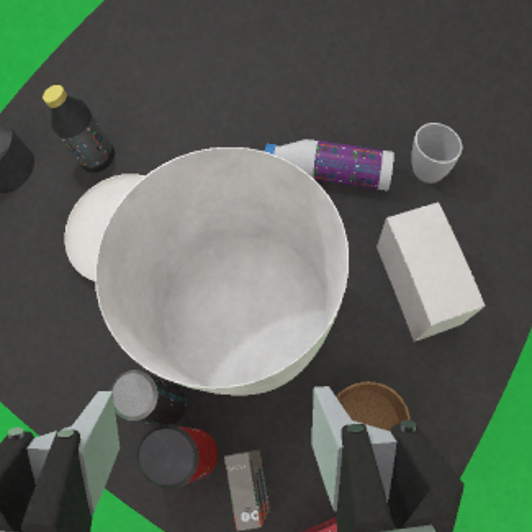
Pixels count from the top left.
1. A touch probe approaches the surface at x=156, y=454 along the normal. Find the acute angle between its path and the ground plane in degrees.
90
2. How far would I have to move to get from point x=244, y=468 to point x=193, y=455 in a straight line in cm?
5
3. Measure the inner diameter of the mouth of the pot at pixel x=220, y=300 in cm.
23
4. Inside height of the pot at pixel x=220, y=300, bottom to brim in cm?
20
